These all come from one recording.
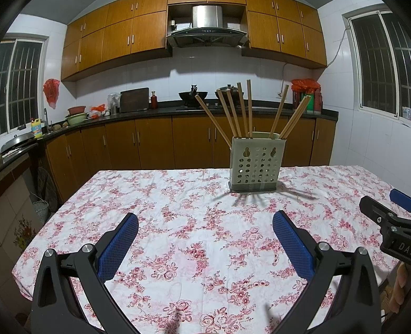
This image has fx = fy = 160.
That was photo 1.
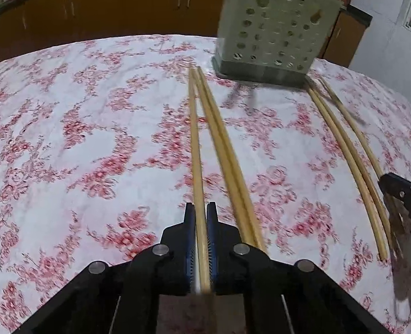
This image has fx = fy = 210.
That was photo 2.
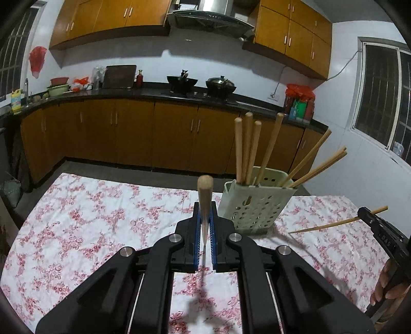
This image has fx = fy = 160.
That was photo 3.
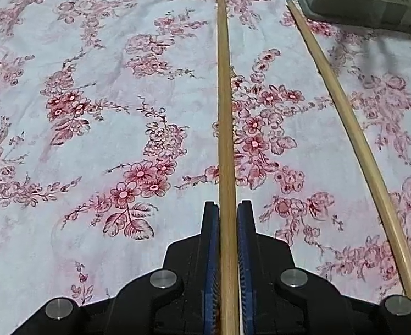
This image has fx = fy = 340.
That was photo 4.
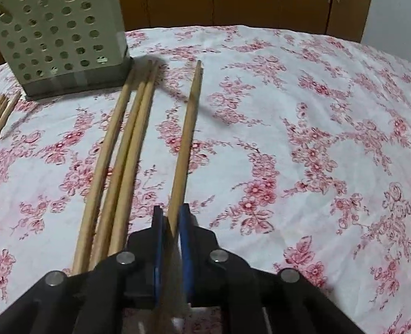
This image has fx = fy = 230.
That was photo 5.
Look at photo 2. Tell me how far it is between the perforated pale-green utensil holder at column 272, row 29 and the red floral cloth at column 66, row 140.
9.3 in
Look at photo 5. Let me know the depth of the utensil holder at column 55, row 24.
5.5 in
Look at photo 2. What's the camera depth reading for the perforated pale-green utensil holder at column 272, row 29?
7.2 in
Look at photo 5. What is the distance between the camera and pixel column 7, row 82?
8.9 in
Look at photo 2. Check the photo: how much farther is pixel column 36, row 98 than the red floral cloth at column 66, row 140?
1.0 in
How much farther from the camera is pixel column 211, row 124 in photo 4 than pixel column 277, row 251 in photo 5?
1.5 in
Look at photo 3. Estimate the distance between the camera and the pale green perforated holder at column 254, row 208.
11.0 in
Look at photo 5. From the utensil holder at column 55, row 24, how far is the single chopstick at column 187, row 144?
6.2 in
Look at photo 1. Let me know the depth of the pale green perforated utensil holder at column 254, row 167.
15.2 in
